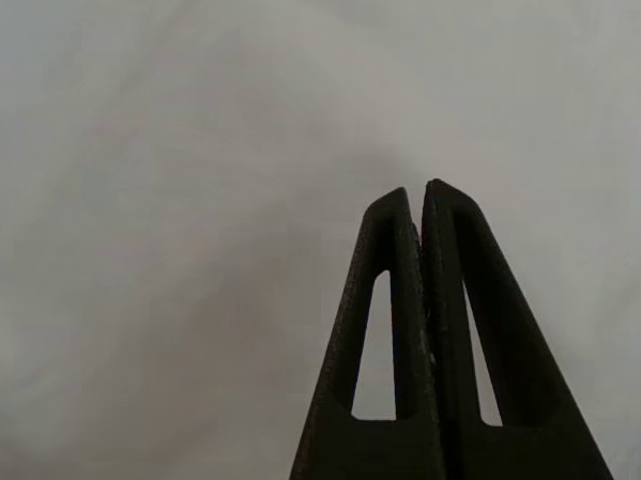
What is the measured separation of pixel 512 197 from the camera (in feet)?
0.58

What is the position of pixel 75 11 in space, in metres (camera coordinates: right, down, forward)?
(-0.070, -0.066, 0.202)

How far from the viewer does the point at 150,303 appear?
0.19 metres

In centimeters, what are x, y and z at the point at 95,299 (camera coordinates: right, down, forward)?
(-6.1, 1.6, 19.4)

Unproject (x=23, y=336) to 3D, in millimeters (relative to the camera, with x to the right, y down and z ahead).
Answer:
(-82, 27, 196)

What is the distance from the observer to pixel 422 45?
0.19m

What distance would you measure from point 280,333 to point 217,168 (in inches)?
1.87

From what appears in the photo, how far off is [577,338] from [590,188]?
1.58 inches

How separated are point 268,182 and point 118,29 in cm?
6.4

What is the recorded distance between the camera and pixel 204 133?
19.1 cm

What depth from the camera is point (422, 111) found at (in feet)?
0.60

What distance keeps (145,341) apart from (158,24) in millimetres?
89

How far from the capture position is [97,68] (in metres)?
0.20

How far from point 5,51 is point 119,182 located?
52 mm

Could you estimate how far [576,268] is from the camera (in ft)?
0.57

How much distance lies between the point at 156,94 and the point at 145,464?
10.3 cm

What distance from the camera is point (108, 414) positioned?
7.66 inches

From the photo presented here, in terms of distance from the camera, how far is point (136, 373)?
19.3 cm
